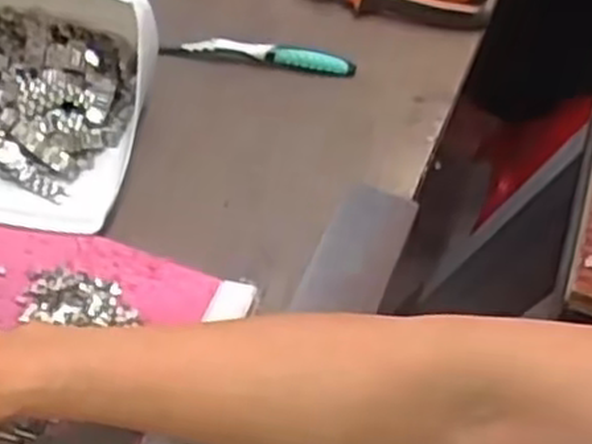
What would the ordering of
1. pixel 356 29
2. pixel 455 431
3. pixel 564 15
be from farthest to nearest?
pixel 564 15
pixel 356 29
pixel 455 431

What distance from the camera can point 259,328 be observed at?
402 mm

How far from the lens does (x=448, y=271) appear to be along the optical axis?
101.7 cm

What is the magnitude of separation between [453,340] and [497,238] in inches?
22.64

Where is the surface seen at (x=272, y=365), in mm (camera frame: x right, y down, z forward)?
(-11, 64, 385)

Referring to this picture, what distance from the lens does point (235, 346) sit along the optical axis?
0.39 metres

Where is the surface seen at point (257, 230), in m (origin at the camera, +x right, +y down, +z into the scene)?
(-0.026, 0.006, 0.556)

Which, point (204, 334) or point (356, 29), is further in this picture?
point (356, 29)

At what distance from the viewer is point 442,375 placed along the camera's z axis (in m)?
0.38

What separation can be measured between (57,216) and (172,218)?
7.2 cm

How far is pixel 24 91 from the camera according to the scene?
563 millimetres

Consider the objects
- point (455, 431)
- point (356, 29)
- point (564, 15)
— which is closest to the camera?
point (455, 431)

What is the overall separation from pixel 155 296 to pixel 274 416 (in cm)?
14.3

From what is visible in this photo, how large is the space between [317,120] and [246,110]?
0.05m

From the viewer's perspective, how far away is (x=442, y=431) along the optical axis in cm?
38.3

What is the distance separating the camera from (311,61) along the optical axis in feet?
2.20

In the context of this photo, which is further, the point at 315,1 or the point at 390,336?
the point at 315,1

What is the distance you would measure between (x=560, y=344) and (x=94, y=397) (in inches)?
7.94

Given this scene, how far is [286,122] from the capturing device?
64.5cm

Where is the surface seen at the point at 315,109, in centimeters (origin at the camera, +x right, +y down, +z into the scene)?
(1.3, -8.3, 66.4)

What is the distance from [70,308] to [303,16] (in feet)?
1.19

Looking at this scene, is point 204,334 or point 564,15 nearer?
point 204,334

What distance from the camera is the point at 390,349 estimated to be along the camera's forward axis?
38.9 centimetres
